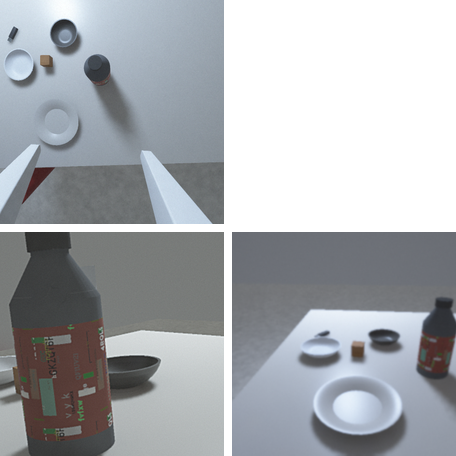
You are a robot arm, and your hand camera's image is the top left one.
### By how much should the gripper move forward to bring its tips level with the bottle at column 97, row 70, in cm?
Looks like 27.1 centimeters.

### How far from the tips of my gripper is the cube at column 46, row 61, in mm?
About 436 millimeters straight-line.

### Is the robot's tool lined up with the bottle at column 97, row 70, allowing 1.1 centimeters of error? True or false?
False.

